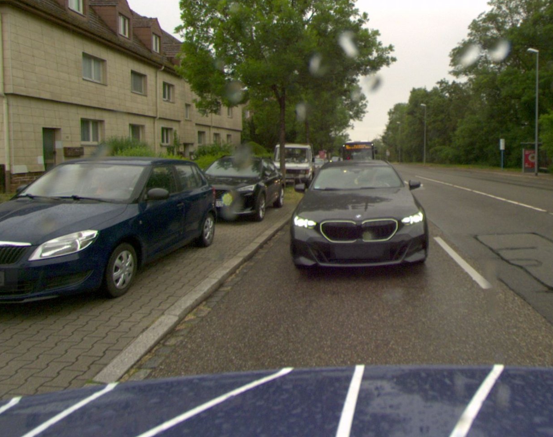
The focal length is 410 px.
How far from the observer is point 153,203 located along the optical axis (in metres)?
5.30

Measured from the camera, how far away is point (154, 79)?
2342cm

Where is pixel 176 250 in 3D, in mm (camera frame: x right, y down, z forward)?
(-1270, 392, 6123)

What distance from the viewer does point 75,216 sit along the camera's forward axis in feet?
16.3

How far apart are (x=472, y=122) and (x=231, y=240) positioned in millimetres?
47299

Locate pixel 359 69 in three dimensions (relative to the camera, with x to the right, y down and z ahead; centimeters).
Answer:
(305, -541, 1417)

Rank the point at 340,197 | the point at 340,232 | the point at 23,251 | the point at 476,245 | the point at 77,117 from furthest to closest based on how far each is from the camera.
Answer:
1. the point at 77,117
2. the point at 476,245
3. the point at 340,197
4. the point at 340,232
5. the point at 23,251

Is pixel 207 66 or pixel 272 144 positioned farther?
pixel 272 144

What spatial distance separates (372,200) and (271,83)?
7855 mm

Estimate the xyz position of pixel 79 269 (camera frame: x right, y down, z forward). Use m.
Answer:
(-1.74, 0.43, 4.36)

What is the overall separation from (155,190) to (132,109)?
658 inches

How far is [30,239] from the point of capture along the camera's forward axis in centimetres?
441

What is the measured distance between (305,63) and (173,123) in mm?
15294

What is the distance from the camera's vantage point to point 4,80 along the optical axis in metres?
14.3

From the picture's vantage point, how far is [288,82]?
13488mm

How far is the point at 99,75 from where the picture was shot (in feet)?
62.7

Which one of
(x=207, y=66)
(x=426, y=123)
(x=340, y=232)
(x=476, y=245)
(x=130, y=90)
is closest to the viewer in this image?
(x=340, y=232)

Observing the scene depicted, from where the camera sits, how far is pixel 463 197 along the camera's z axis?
47.1 ft

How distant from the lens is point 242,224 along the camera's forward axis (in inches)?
403

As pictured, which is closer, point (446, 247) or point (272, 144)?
point (446, 247)

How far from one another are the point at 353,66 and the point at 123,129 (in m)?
11.8

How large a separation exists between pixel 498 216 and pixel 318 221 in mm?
6821
